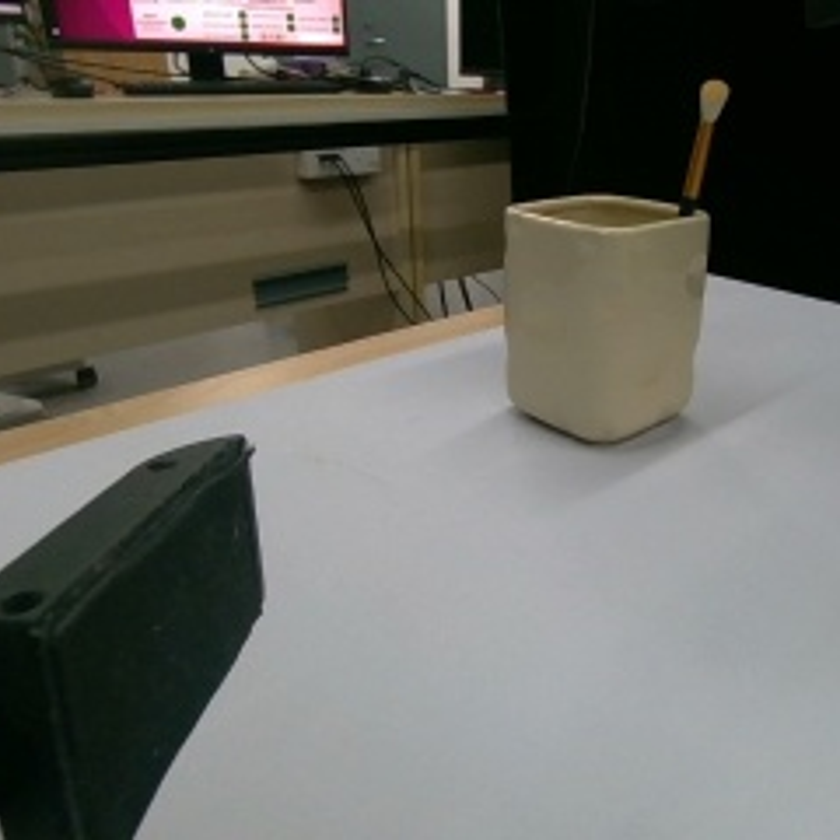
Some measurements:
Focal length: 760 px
What does the cup at pixel 603,253 measure across in meters? 0.098 meters.
Camera distance of the monitor at pixel 229,33 in meters? 1.592 meters.
